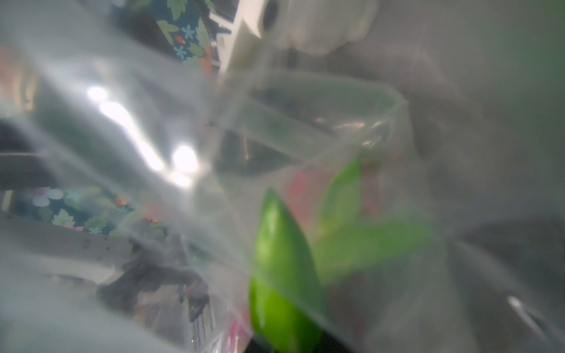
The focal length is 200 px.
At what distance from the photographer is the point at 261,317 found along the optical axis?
0.067m

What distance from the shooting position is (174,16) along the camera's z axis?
0.578 metres

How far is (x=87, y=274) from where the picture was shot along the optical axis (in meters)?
0.350

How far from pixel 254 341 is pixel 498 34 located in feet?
0.817

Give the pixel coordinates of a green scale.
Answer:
(281, 260)

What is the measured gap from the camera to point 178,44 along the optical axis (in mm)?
612

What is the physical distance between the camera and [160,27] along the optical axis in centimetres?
58.0

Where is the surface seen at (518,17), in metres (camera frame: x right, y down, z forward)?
(0.173, -0.110, 0.149)

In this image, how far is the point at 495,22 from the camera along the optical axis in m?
0.159

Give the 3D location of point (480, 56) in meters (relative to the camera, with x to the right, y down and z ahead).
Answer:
(0.155, -0.088, 0.160)

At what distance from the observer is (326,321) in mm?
67

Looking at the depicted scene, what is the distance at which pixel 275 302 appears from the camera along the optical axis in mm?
69
